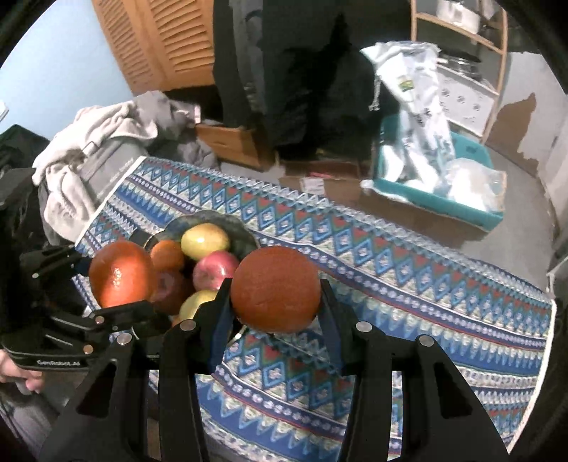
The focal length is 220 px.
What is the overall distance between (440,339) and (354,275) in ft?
0.573

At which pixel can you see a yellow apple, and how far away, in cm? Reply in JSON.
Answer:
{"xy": [204, 240], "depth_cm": 31.5}

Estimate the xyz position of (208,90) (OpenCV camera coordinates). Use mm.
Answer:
(-303, -635, 818)

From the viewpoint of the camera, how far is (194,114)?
84.4 centimetres

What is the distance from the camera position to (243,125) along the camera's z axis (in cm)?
60.1

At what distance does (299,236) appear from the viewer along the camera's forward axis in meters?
0.333

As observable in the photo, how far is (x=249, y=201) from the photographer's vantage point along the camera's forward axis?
390 millimetres

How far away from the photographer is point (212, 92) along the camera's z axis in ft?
2.730

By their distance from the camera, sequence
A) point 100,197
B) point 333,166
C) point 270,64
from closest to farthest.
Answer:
point 270,64 < point 100,197 < point 333,166

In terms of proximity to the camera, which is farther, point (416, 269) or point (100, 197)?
point (100, 197)

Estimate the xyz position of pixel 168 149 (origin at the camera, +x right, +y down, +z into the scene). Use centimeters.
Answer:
(-43.8, -33.1, 78.4)

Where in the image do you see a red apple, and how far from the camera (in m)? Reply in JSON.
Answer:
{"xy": [215, 270], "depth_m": 0.274}

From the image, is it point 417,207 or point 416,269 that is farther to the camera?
point 417,207

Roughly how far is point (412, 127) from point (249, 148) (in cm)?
61.4

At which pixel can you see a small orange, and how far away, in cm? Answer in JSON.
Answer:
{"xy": [167, 254], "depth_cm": 31.8}

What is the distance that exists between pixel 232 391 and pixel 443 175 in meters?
0.565

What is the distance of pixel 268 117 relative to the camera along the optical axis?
493 millimetres

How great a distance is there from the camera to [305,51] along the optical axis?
0.332 m

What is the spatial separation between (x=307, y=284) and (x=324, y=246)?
213 mm

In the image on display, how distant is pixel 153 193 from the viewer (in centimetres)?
46.3

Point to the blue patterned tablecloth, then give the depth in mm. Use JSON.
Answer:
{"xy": [391, 284], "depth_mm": 276}

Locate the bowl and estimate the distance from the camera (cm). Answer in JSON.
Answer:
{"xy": [241, 227], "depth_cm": 31.7}
